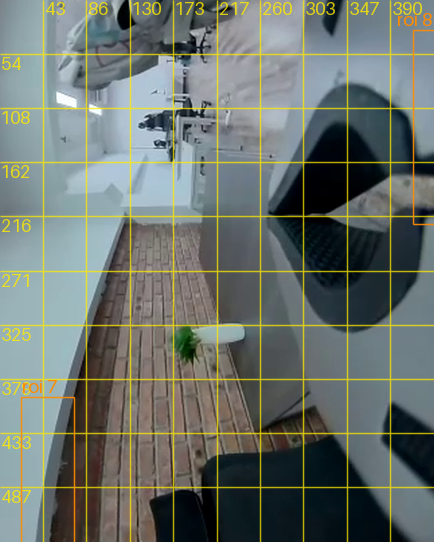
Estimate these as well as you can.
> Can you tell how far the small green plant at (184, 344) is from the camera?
approximately 724 millimetres
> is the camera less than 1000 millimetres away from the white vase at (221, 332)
yes
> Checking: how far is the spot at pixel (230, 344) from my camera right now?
approximately 995 millimetres
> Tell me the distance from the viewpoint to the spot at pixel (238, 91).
approximately 2029 millimetres
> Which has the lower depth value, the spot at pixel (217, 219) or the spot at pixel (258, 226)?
the spot at pixel (258, 226)
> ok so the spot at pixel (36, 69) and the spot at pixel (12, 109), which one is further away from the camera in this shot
the spot at pixel (12, 109)
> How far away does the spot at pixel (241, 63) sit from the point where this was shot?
approximately 1768 millimetres
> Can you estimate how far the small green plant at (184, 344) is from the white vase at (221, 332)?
approximately 158 millimetres
